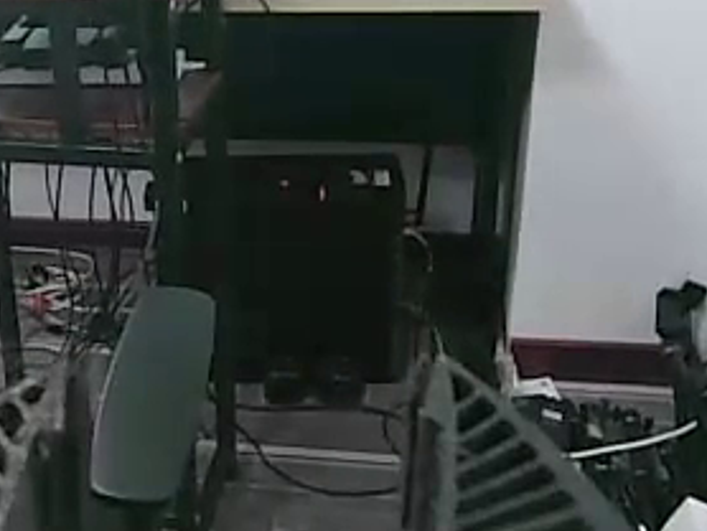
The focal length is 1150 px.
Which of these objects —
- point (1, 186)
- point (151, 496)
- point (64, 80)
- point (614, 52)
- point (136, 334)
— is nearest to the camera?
point (151, 496)

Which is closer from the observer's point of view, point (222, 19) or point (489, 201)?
point (222, 19)

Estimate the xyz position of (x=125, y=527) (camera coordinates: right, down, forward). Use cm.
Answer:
(-14.1, 16.4, 71.6)

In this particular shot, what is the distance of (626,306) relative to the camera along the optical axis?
6.266 ft

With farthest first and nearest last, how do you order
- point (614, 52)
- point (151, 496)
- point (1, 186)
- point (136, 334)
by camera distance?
point (614, 52) > point (1, 186) > point (136, 334) > point (151, 496)

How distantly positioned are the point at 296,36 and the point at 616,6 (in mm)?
456

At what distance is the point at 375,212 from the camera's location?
1688 mm

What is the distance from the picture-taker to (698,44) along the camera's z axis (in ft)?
5.602

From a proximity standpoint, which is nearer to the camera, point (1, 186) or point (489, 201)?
point (1, 186)

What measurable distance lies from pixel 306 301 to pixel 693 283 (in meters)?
0.592

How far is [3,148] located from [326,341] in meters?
0.714

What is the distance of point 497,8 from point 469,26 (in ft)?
0.987

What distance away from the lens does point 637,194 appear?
1.820 metres

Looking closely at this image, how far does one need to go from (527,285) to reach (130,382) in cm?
119.7

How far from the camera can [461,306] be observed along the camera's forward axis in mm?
1956

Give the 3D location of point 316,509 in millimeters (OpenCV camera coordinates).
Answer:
(-51, 323, 1561)

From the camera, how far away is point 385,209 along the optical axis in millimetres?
1686

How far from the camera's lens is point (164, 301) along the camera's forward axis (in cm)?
88.5

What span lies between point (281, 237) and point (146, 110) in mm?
544

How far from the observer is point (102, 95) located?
1217 mm

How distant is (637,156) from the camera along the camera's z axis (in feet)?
5.880

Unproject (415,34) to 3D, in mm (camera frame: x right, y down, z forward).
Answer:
(89, -331, 1660)
